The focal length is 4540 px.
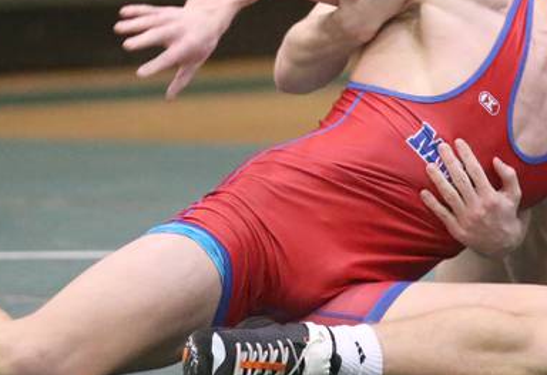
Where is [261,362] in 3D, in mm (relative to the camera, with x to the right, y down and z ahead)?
(-16, 229, 5944)

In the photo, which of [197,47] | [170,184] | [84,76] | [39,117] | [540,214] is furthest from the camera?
[84,76]

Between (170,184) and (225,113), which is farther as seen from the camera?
(225,113)

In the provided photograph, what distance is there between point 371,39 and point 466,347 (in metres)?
0.73

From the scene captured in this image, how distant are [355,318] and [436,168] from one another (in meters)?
0.24

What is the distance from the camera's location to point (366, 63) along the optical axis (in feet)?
21.8

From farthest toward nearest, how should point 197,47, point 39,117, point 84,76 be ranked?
1. point 84,76
2. point 39,117
3. point 197,47

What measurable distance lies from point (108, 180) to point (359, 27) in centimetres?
518

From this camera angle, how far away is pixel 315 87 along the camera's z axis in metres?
6.89

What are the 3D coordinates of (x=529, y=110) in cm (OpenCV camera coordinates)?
(37, -11, 649)

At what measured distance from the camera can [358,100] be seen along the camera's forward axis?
658 centimetres

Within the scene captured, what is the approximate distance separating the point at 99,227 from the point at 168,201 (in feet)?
2.76

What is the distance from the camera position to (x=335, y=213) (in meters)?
6.32

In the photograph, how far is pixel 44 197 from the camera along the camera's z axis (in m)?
11.1

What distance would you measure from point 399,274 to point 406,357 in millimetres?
369

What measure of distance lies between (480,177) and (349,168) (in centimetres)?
20

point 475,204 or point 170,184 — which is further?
point 170,184

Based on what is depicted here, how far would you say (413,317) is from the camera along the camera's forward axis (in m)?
6.19

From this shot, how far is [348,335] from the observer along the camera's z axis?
20.1 feet

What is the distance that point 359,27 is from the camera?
6576 mm

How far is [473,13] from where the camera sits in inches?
257

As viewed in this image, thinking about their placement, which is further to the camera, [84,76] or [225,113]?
[84,76]

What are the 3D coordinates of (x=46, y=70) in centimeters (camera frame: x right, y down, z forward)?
(-92, -47, 1845)
